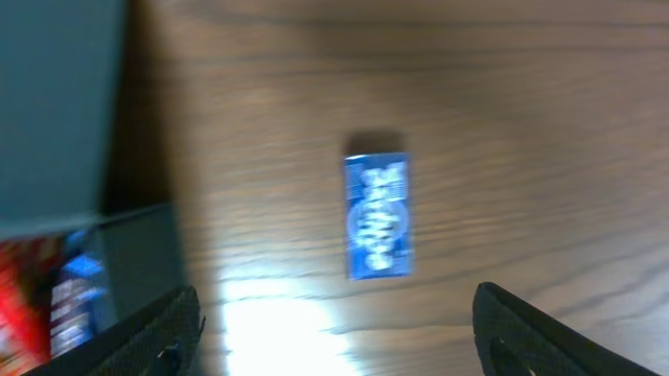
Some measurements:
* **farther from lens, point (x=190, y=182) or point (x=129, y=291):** Point (x=190, y=182).
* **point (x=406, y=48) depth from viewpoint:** 22 centimetres.
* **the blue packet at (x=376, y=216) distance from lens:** 21 centimetres.
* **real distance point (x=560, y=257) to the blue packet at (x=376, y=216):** 14 centimetres.
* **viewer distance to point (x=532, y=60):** 23 centimetres.
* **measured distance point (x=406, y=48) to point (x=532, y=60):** 9 centimetres.
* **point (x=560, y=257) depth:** 24 centimetres.
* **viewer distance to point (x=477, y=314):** 9 centimetres.
